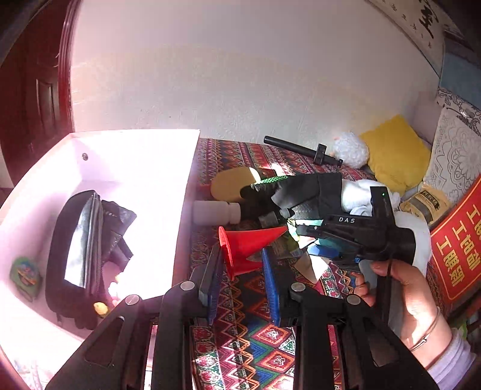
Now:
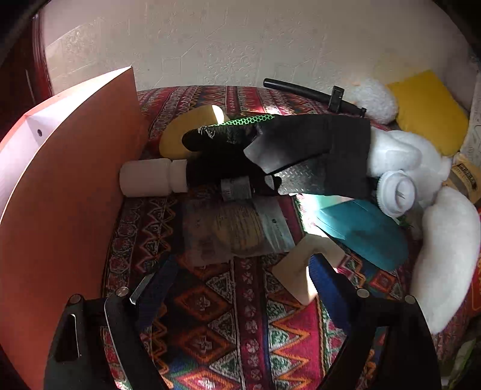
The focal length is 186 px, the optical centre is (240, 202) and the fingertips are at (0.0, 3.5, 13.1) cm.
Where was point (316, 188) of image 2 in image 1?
[314, 216]
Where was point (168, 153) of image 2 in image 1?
[220, 197]
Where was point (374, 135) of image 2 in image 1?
[344, 185]
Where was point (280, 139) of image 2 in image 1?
[292, 190]
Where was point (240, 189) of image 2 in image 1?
[271, 219]
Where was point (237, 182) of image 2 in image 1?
[268, 215]
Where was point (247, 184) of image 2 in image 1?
[274, 216]
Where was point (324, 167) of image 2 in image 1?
[316, 205]
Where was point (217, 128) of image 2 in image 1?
[260, 185]
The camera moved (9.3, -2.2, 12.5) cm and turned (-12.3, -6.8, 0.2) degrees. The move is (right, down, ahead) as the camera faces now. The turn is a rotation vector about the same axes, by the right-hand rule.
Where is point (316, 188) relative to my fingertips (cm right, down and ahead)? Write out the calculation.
Same point in image 1: (314, 216)
Lens distortion: too large to triangulate
Estimated depth ≈ 18.2 cm
Right of the camera ≈ 7.8 cm
Down from the camera ≈ -1.5 cm
From the fingertips = (right, down, depth) - fingertips = (7.8, -1.5, 18.2) - (0.0, 3.5, 13.1) = (7.8, -5.0, 5.1) cm
Between the fingers? no
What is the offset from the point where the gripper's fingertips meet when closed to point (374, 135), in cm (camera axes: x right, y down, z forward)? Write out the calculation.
Same point in image 1: (344, 185)
Lens distortion: too large to triangulate
Estimated depth ≈ 16.7 cm
Right of the camera ≈ 15.8 cm
Down from the camera ≈ -8.0 cm
From the fingertips = (right, down, depth) - fingertips = (15.8, -8.0, 16.7) - (0.0, 3.5, 13.1) = (15.8, -11.5, 3.6) cm
Between the fingers? no
